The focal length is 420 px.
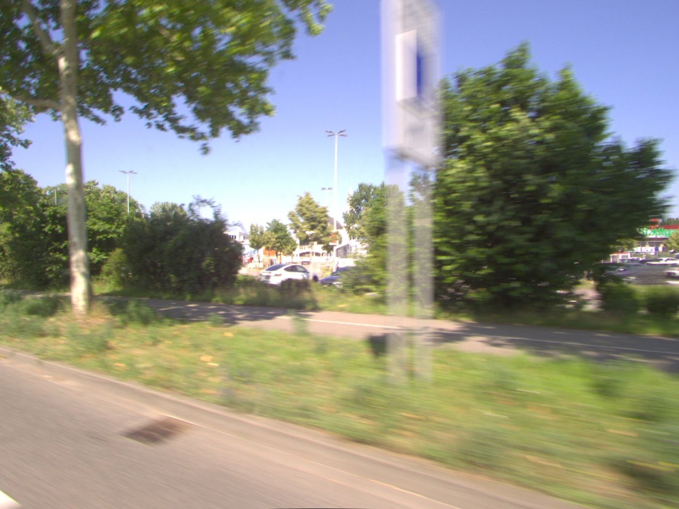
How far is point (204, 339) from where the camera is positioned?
7.56 metres

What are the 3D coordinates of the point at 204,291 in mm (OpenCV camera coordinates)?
(-5714, 1508, 17262)

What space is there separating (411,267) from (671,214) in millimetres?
5995

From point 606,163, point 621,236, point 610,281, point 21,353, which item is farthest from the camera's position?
point 610,281

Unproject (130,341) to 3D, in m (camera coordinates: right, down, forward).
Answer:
(-3.78, 1.51, 7.30)

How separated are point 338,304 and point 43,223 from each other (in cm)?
1856

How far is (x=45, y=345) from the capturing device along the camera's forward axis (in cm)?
651

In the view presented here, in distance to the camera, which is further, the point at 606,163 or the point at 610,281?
the point at 610,281

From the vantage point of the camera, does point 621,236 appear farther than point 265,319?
Yes

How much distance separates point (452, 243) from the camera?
36.1ft

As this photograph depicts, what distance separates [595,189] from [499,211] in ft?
7.27

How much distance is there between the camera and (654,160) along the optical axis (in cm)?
1084

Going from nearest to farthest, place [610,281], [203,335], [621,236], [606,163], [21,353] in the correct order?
[21,353] → [203,335] → [606,163] → [621,236] → [610,281]

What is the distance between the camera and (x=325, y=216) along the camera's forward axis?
992 inches

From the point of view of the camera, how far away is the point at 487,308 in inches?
421

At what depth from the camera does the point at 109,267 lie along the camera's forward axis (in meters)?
21.1

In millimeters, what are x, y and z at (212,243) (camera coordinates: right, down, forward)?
(-5286, -448, 17053)

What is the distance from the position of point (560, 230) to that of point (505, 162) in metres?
1.96

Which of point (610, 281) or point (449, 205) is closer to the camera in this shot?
point (449, 205)

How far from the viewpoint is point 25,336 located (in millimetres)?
7022

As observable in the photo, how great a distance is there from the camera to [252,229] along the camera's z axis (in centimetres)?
4936

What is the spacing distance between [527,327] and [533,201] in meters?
2.99

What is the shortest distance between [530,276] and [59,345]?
971cm
